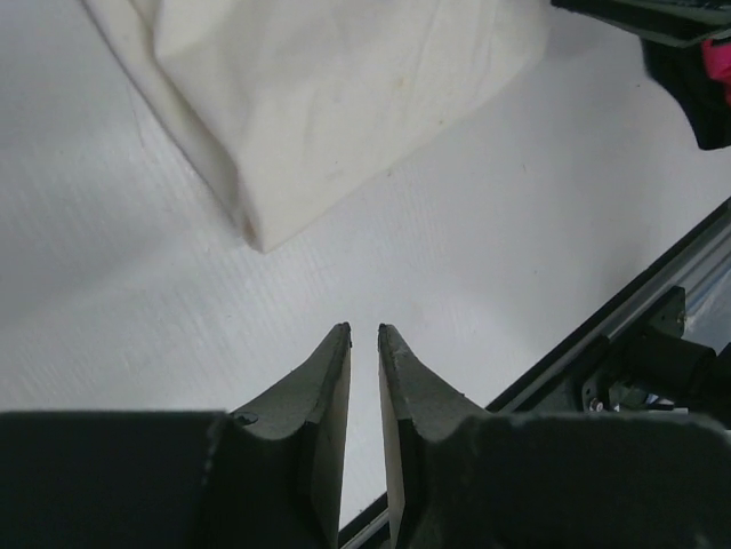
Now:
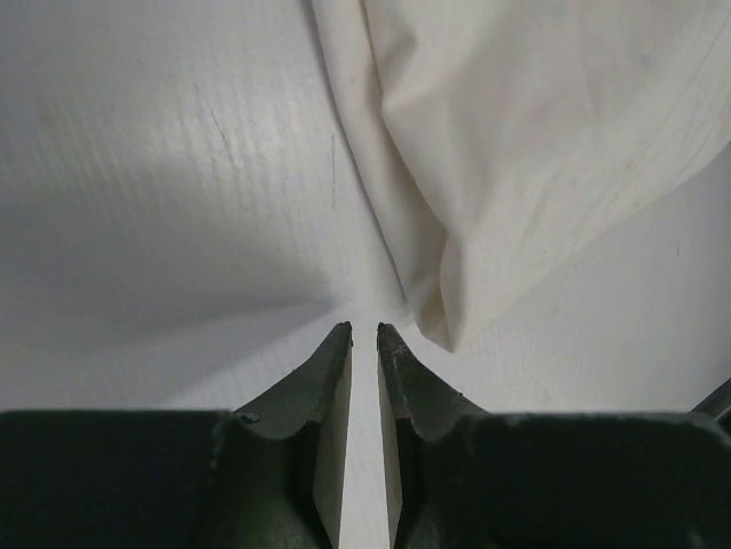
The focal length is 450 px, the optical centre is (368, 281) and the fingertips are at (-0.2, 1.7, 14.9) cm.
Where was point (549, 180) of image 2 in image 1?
[312, 99]
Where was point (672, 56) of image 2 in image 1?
out of view
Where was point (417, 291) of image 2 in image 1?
[237, 211]
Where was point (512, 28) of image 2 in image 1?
out of view
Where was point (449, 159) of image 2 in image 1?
[218, 91]
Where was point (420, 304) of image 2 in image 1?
[243, 222]
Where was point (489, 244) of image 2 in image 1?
[266, 156]
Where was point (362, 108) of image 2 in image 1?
[143, 60]
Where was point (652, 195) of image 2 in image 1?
[456, 112]
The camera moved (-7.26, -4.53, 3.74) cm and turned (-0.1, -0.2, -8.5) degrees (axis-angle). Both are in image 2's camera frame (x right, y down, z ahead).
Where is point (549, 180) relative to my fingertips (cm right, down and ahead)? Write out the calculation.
Match in image 1: (312, 99)
Lens distortion: small
Without the rotation = (312, 99) rotated by (0.1, 0.2, 8.5) degrees = (341, 92)
Parallax in x = 341 − 549 = -208 px
Pixels from centre = 341 − 368 = -27 px
Depth = (focal length × move right − pixels from centre × move ahead) ÷ parallax = (450 × (-7.26) − (-27) × 3.74) ÷ (-208) = (-3267 − (-100.98)) ÷ (-208) = -3166.02 ÷ (-208) = 15.2 cm
Right of the camera = (x − centre x) × depth ÷ focal length = (549 − 368) × 15.2 ÷ 450 = 6.1 cm
Down from the camera = (y − centre y) × depth ÷ focal length = (180 − 281) × 15.2 ÷ 450 = -3.4 cm
Offset = (right, down, depth) − fingertips = (6.1, -3.4, 15.2) − (-0.2, 1.7, 14.9) = (6.3, -5.1, 0.3) cm
Is that point where the fingertips would close? no
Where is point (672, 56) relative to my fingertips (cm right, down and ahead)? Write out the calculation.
Match in image 1: out of view, so can't triangulate
Estimated depth ≈ 16.0 cm
Right of the camera ≈ 11.0 cm
Down from the camera ≈ -8.1 cm
Offset = (right, down, depth) − fingertips = (11.0, -8.1, 16.0) − (-0.2, 1.7, 14.9) = (11.2, -9.8, 1.1) cm
Is that point where the fingertips would close? no
